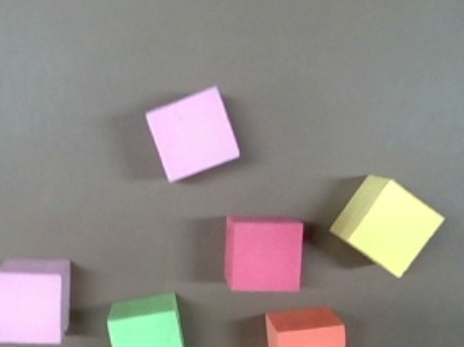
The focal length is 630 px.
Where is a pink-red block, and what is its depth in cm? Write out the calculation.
Location: (262, 245)
Edges: (225, 254), (302, 254)
Span in the image = 302 − 225 = 77 px
Real span ≈ 6.6 cm
Depth = focal length × real span / span in the image = 630 × 6.6 / 77 = 54.0 cm
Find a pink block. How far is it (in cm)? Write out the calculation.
Location: (191, 129)
Edges: (156, 147), (228, 122)
Span in the image = √((228 − 156)² + (147 − 122)²) = 76 px
Real span ≈ 6.3 cm
Depth = focal length × real span / span in the image = 630 × 6.3 / 76 = 52.2 cm
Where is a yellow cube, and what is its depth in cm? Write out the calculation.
Location: (386, 220)
Edges: (352, 198), (421, 249)
Span in the image = √((421 − 352)² + (249 − 198)²) = 86 px
Real span ≈ 7.5 cm
Depth = focal length × real span / span in the image = 630 × 7.5 / 86 = 54.9 cm
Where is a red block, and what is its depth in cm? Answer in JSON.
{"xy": [306, 338], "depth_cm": 55.6}
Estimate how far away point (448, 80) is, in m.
0.581
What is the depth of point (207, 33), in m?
0.568
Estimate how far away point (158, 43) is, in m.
0.568
